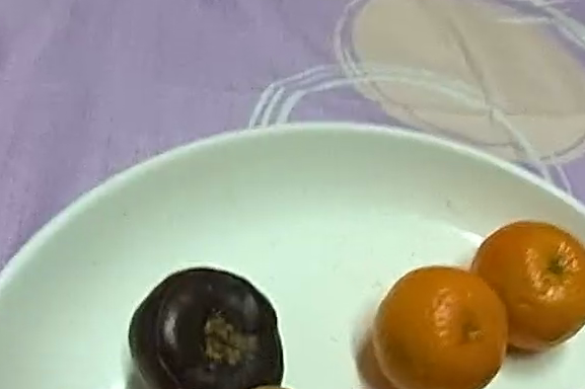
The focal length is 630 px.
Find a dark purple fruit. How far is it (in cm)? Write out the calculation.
Pixel: (204, 331)
Edges: (139, 372), (272, 306)
Size in the image = √((272 - 139)² + (372 - 306)²) = 148 px
True size ≈ 4.0 cm
Distance = focal length · true size / size in the image = 630 · 4.0 / 148 = 17.0 cm
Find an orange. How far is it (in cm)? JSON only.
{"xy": [541, 273], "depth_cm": 18.5}
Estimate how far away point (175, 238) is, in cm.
19.4
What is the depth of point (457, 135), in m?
0.278
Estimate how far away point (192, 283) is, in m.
0.160
